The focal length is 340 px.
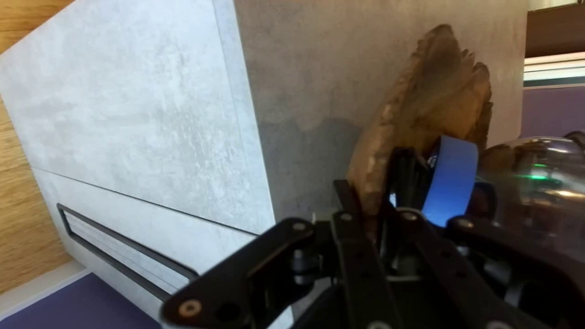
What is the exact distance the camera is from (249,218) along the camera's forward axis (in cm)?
26.3

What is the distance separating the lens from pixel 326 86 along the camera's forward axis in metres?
0.285

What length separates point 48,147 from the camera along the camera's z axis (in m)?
0.589

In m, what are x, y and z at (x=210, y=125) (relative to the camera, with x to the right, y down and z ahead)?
(-0.064, -0.031, 0.256)

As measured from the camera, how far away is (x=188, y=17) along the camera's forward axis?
0.235 meters

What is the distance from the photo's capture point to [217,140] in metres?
0.257

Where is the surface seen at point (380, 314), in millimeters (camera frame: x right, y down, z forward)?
(18, 32, 73)

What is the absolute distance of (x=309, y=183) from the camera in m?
0.278

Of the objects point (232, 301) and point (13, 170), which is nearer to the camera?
point (232, 301)

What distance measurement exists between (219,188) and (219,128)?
0.053m

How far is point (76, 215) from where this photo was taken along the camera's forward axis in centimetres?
60.2

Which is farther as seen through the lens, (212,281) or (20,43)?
(20,43)

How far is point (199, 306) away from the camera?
8.4cm

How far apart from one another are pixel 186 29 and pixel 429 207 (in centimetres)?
20.4

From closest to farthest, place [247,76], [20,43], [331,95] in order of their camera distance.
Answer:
[247,76], [331,95], [20,43]

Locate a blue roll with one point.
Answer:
(452, 178)

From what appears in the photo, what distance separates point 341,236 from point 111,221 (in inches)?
18.83

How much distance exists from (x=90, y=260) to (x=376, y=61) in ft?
2.100
